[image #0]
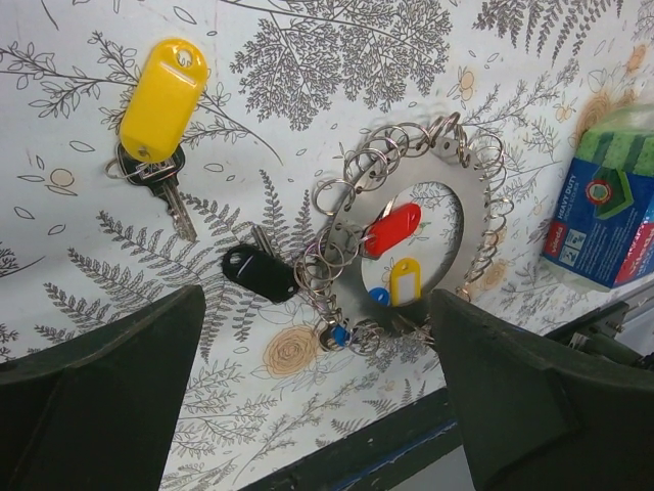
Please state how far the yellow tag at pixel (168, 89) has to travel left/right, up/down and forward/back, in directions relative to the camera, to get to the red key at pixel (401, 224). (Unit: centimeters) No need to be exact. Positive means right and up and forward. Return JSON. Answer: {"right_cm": 11, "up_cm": -5, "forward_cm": 9}
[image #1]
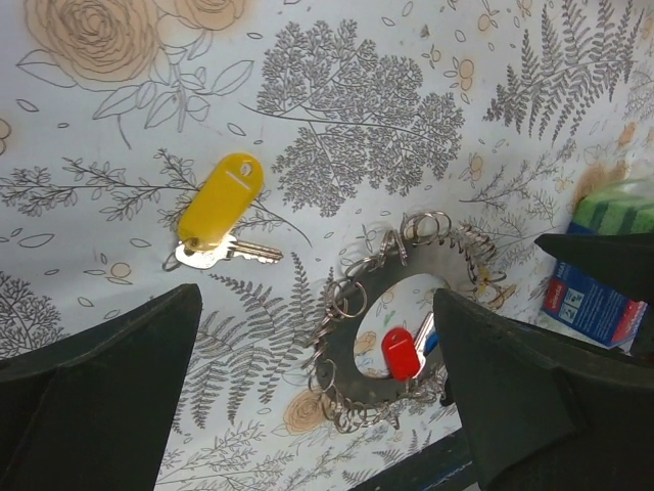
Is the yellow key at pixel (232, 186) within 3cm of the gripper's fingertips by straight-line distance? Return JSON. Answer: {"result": false}
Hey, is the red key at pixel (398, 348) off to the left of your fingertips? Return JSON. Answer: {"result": false}
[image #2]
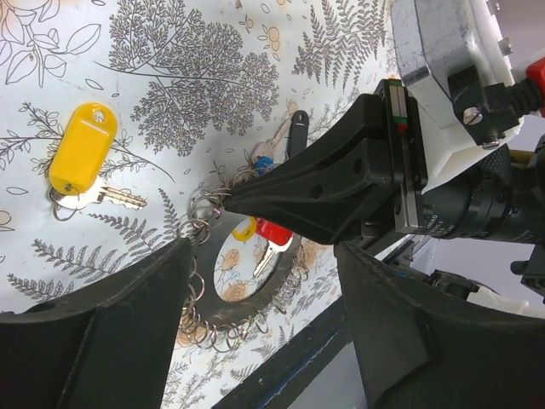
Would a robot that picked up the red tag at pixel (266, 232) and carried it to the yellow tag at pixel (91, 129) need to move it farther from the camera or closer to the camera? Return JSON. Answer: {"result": "closer"}
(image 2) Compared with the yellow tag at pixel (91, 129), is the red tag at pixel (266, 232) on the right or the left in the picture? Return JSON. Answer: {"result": "right"}
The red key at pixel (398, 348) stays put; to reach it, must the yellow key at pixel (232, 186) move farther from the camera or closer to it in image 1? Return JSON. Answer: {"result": "farther"}
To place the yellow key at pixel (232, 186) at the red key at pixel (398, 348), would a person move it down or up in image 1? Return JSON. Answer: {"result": "down"}
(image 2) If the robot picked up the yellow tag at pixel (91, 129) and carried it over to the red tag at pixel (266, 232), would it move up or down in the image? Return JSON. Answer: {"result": "down"}
